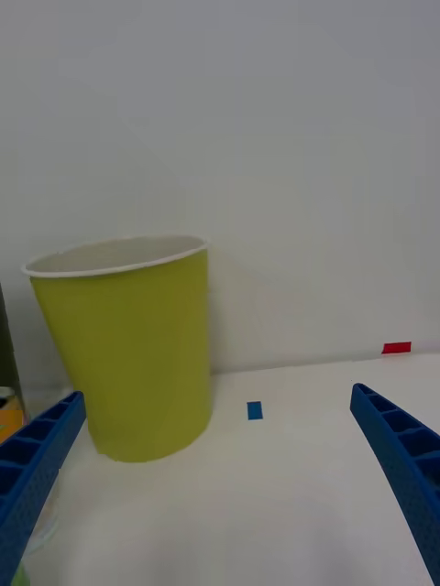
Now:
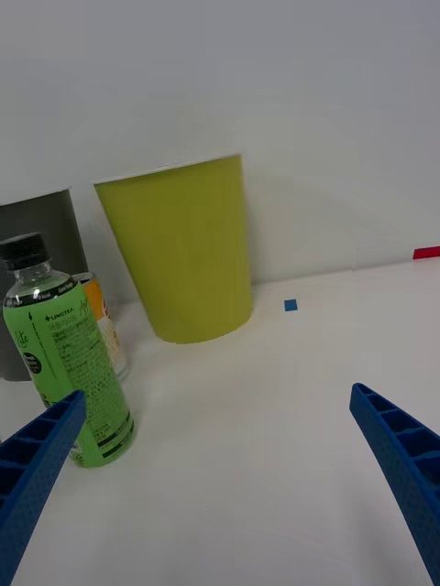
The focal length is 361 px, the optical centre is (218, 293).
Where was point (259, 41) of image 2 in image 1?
[233, 126]
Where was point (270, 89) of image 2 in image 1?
[242, 174]
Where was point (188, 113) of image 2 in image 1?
[151, 189]
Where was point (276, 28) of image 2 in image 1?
[251, 115]
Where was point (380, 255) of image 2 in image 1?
[349, 347]
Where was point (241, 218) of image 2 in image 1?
[205, 318]
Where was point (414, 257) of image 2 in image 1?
[384, 351]
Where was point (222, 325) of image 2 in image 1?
[177, 440]
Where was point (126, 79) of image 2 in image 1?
[82, 147]
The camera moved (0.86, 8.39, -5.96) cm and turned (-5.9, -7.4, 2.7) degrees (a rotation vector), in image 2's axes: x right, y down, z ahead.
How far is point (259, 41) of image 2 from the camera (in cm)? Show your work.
Same point in image 1: (233, 126)
Lens distortion: too large to triangulate
Depth: about 49.4 cm
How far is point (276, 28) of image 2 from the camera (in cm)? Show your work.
Same point in image 1: (251, 115)
Lens distortion: too large to triangulate
Depth: about 48.6 cm
